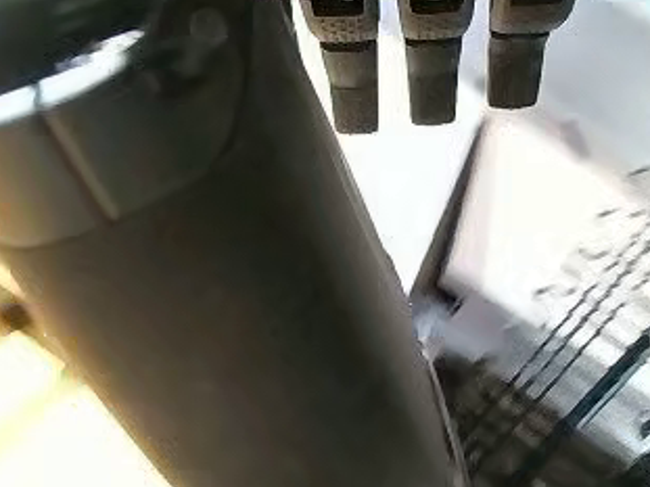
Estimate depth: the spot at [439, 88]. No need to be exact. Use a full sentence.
The distance from the camera to the spot at [439, 88] comes out to 157 millimeters.
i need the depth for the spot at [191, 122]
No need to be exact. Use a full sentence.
The distance from the camera to the spot at [191, 122] comes out to 56 millimeters.
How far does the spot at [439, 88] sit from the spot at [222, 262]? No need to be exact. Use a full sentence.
distance from the spot at [222, 262] to the spot at [439, 88] is roughly 110 millimeters
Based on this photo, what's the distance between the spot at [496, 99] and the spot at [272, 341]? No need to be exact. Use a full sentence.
Going straight from the spot at [496, 99] to the spot at [272, 341] covers 116 millimeters.
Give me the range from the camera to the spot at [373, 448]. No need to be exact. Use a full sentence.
The picture puts the spot at [373, 448] at a depth of 83 millimeters.
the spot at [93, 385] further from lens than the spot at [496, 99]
No
